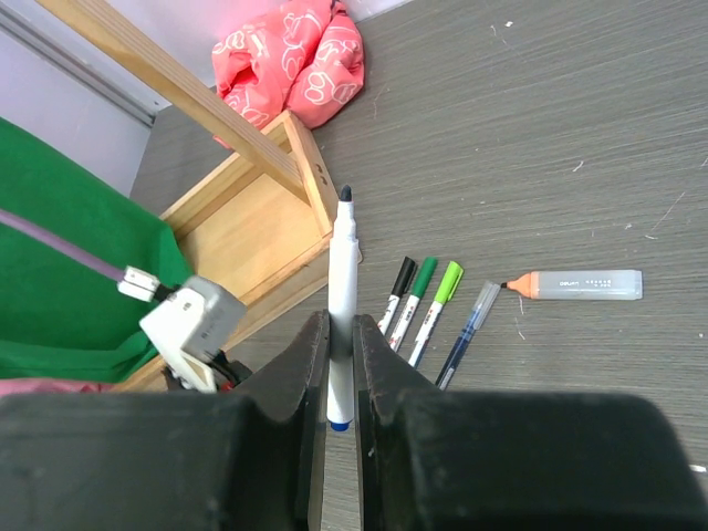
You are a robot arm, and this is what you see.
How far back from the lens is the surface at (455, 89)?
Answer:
49.3cm
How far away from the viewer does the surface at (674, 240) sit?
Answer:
32.8cm
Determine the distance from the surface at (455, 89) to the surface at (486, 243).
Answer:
20.1cm
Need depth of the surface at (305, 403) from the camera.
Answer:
7.5cm
